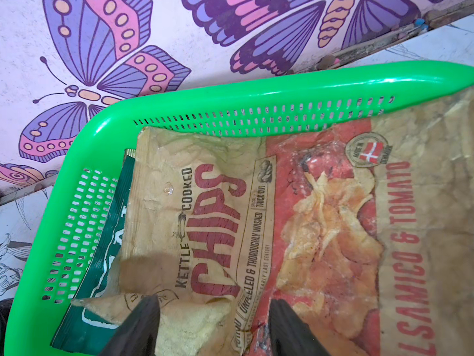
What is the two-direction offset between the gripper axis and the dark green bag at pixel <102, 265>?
12.1 centimeters left and 8.9 centimeters down
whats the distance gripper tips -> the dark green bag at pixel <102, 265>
approximately 18.7 centimeters
